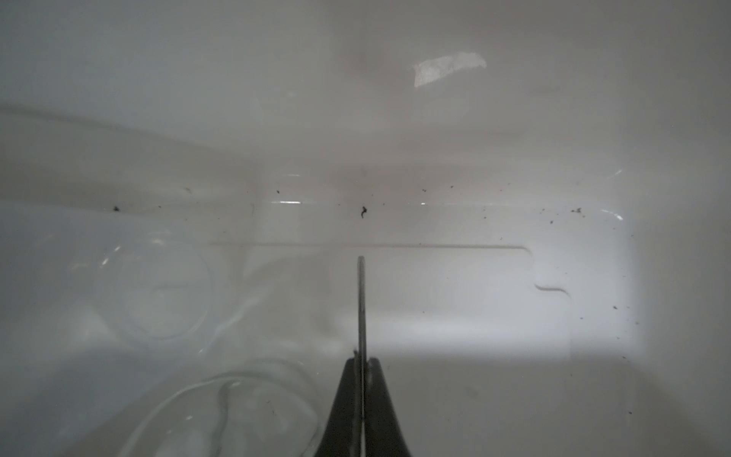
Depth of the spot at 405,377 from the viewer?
About 0.129 m
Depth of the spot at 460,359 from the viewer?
About 0.130 m
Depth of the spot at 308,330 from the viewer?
About 0.129 m
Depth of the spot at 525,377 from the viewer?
About 0.130 m
